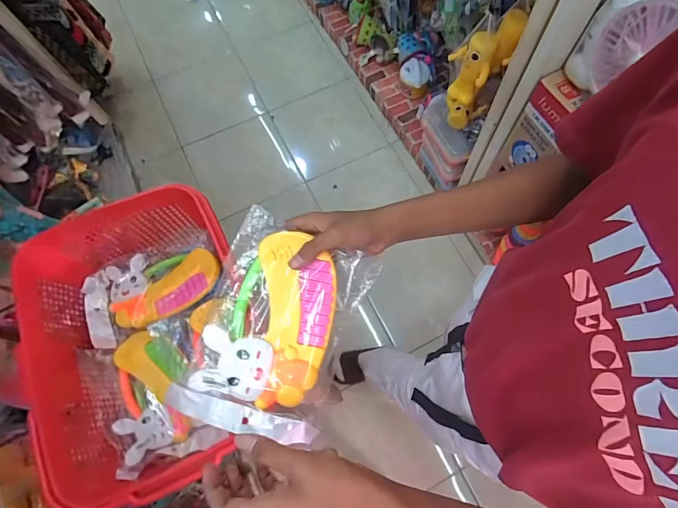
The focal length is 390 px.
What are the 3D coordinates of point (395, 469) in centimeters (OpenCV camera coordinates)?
(19.4, 72.1, 128.0)

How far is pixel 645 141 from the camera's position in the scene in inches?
8.44

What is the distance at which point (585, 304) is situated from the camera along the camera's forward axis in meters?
0.231

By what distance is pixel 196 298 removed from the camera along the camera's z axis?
665mm

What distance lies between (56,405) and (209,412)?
11.59 inches

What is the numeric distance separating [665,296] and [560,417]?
0.402ft

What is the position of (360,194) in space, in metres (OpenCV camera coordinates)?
(0.093, -0.238, 1.545)

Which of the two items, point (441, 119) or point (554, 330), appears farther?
point (441, 119)

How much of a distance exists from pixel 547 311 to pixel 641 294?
76 millimetres

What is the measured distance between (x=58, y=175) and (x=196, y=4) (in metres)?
1.308

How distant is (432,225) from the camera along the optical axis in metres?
0.435

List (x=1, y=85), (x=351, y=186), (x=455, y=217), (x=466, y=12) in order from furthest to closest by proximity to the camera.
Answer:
(x=351, y=186) > (x=1, y=85) > (x=466, y=12) > (x=455, y=217)

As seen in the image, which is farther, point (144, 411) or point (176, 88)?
point (176, 88)

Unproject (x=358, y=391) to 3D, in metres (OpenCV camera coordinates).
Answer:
(0.070, 0.465, 1.301)

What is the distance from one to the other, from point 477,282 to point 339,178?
1.094 metres

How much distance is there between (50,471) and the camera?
1.629 feet

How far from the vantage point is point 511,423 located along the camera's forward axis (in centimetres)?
34.0

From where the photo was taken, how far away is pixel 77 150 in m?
1.482

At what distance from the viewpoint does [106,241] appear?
2.131 ft

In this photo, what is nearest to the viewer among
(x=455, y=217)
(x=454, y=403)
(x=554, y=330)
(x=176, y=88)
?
(x=554, y=330)

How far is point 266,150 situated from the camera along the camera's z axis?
5.285 ft

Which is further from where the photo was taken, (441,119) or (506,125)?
(441,119)

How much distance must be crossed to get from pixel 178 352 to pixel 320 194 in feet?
3.292
